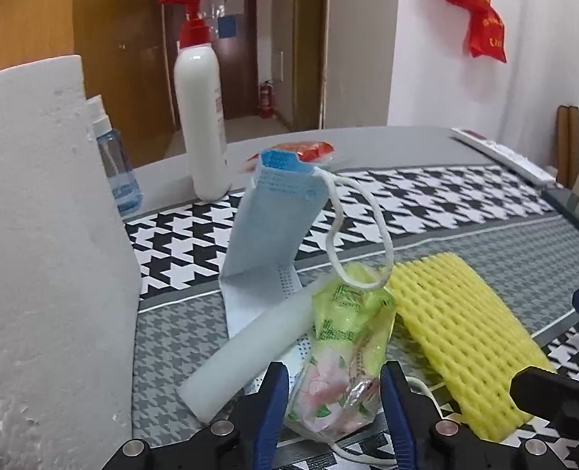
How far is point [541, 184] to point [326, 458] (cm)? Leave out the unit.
41.0
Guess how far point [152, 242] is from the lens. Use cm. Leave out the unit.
24.3
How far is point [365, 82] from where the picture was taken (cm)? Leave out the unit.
136.7
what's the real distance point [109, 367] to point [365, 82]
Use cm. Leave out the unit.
156.4
